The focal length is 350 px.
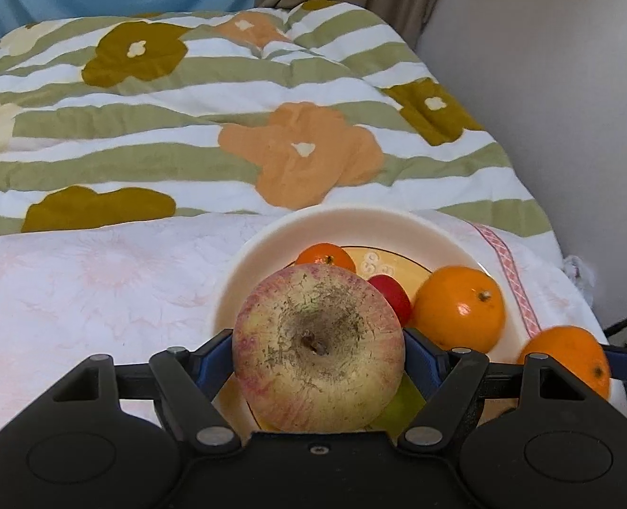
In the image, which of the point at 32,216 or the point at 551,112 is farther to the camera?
the point at 551,112

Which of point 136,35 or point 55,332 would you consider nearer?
point 55,332

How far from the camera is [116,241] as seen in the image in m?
0.230

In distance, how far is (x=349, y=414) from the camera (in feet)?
0.376

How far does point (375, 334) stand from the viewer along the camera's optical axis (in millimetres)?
125

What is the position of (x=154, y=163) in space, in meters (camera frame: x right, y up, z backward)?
(-0.250, 0.143, -0.501)

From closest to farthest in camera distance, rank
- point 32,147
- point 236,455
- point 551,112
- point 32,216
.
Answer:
point 236,455
point 32,216
point 32,147
point 551,112

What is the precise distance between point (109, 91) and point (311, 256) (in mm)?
656

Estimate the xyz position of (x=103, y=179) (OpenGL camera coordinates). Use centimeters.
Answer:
(-33.3, 11.8, -47.8)

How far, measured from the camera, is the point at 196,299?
21.4cm

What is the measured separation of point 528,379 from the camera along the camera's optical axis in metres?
0.077

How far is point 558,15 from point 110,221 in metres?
1.094

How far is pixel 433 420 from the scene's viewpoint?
6.7cm

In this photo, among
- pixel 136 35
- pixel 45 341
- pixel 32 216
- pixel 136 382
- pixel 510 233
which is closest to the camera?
pixel 136 382

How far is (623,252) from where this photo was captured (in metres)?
0.584

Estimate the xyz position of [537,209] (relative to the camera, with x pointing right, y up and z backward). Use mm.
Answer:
(440, 89, -591)

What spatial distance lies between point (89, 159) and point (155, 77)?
23.3 cm

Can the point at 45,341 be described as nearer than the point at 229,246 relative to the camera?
Yes

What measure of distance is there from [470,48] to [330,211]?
1075 mm

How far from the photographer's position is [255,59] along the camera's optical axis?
0.649 metres

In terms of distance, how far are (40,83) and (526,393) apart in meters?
0.943

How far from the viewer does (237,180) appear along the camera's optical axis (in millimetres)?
521

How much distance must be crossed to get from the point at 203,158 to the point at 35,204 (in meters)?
0.300
